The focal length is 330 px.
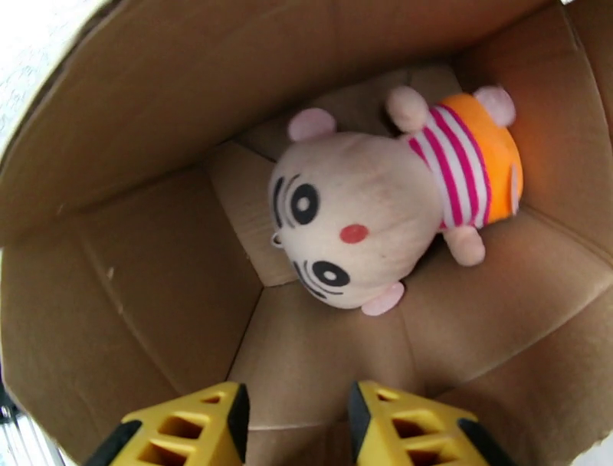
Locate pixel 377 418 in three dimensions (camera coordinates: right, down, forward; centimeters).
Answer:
(1.8, 4.4, 6.7)

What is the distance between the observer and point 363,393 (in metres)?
0.079

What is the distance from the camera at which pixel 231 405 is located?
0.073 meters

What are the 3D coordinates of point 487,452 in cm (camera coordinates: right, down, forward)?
(3.9, 4.6, 4.6)

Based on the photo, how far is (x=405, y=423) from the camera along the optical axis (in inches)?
2.77

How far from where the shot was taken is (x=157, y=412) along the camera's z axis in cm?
6.5

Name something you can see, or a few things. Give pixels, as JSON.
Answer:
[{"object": "plush doll", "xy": [360, 223]}, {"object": "box", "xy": [138, 231]}]

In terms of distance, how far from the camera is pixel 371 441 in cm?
6.4

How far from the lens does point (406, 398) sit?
74 mm

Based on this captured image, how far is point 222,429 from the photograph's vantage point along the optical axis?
0.062m

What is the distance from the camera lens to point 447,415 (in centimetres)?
6.3

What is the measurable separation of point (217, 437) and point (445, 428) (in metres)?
0.052
